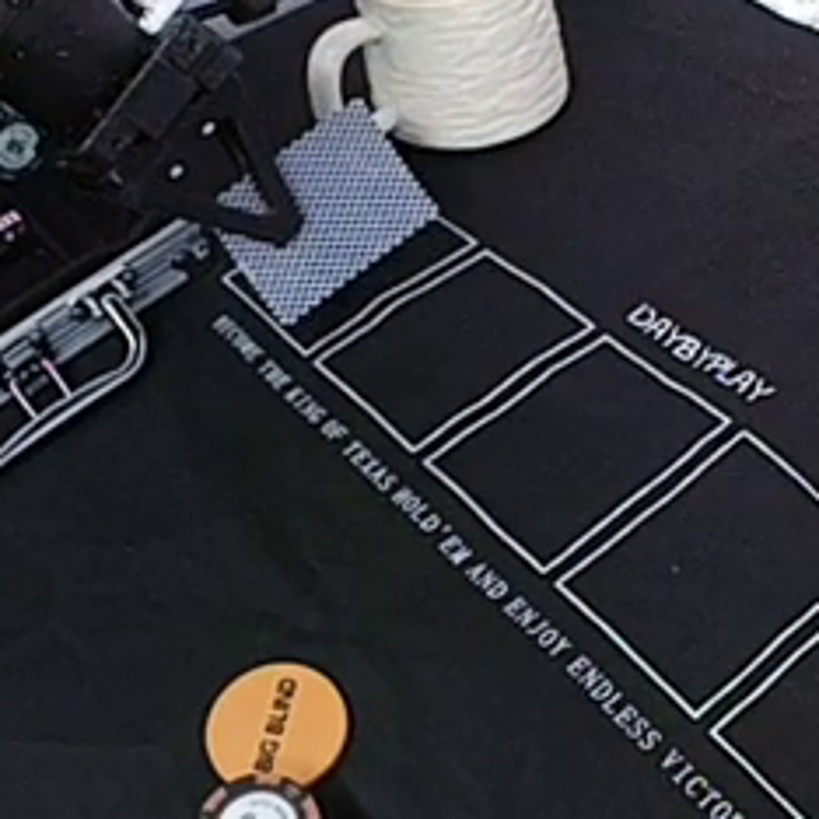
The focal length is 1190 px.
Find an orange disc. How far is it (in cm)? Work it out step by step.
Position in the image: (278, 722)
Endpoints: (208, 724), (348, 724)
Span in pixels = 348 - 208 = 140 px
Actual span ≈ 4.8 cm
Depth = focal length · actual span / span in pixels = 1190 · 4.8 / 140 = 40.8 cm
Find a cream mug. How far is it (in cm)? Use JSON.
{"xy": [456, 26], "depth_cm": 50.3}
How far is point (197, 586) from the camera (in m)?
0.441
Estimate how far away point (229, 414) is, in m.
0.489
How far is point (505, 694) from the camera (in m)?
0.389
